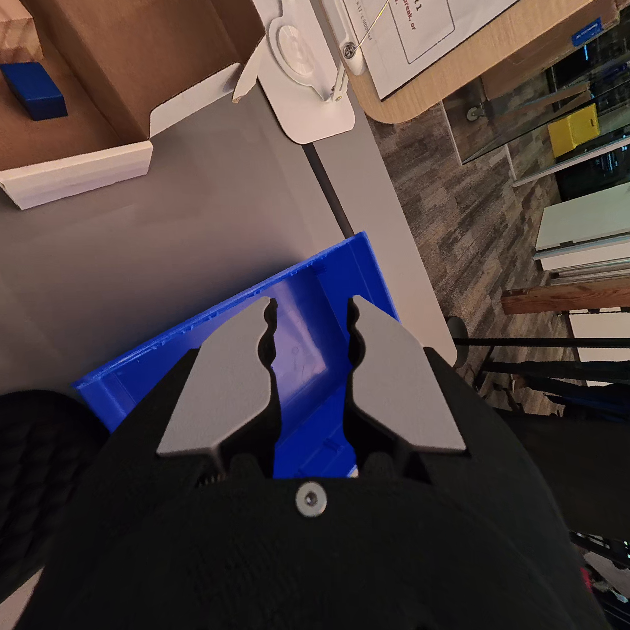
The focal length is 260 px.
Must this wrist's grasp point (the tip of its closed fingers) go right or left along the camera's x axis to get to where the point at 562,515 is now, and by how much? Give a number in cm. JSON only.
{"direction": "right", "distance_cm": 89.7}

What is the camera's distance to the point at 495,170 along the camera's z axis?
2762 millimetres

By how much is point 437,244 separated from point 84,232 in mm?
2111

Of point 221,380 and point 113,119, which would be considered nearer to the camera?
point 221,380

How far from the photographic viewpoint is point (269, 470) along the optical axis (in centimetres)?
30.5

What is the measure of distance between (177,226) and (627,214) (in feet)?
14.86

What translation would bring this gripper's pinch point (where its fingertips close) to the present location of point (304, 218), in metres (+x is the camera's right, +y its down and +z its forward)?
(-0.014, -0.133, 0.237)

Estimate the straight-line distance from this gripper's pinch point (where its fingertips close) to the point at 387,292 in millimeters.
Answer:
200

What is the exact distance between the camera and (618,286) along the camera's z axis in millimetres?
1990

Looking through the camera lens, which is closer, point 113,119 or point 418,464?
point 418,464

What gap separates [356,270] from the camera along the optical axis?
335 millimetres

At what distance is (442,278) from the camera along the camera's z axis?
6.521 ft

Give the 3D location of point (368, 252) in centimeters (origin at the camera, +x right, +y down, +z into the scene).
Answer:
(6.3, -7.4, 31.2)

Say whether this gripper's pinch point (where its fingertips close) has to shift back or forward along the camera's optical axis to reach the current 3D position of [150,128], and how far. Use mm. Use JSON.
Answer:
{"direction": "forward", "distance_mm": 61}

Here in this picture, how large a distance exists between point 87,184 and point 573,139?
18.376ft

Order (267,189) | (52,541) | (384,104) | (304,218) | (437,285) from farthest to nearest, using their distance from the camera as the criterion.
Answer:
(437,285), (304,218), (267,189), (384,104), (52,541)

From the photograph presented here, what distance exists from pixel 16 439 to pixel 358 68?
42.9 cm

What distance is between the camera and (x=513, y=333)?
2.75 meters

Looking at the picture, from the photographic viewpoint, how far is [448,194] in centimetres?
212.2

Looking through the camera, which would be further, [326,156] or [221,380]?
[326,156]

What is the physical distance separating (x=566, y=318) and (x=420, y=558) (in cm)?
561.7

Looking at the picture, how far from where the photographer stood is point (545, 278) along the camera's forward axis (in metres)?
3.57

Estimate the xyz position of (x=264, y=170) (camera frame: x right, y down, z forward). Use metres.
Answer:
(-0.066, -0.190, 0.348)

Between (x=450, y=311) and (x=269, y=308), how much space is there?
217.8 centimetres

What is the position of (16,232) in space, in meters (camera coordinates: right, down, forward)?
(-0.239, -0.066, 0.212)

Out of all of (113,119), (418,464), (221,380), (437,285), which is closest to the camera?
(418,464)

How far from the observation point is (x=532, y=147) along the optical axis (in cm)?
359.6
